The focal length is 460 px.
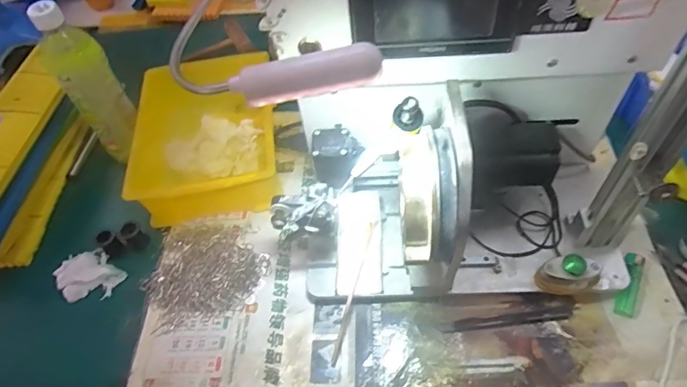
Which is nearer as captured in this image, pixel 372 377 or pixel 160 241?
pixel 372 377

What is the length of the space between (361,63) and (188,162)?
0.416 m

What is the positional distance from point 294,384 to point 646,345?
1.166 ft

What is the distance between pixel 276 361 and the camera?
47.5 cm

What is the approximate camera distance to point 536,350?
0.454 metres

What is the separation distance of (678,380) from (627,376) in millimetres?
44

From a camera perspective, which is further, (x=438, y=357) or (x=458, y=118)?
(x=438, y=357)

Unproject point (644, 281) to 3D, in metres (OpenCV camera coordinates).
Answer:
(0.329, 0.096, 0.482)

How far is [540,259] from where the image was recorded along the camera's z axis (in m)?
0.495

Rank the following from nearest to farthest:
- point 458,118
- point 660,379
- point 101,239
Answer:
point 458,118, point 660,379, point 101,239

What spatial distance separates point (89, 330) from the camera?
518 mm

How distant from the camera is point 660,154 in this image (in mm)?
381

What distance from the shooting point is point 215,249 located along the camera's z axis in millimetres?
560

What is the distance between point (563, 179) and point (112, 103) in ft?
1.888

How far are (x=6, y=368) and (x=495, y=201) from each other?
1.892 ft

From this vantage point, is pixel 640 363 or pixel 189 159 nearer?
pixel 640 363

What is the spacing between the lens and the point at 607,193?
429 millimetres

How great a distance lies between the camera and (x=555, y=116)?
1.665ft

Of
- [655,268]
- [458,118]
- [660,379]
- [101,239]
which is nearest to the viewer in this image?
[458,118]

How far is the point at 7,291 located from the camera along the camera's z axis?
555 millimetres

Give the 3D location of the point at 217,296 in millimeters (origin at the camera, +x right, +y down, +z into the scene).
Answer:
(-144, 118, 524)

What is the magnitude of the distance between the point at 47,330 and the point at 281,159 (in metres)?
0.342

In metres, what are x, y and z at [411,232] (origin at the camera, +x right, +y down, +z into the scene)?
(0.056, 0.032, 0.372)
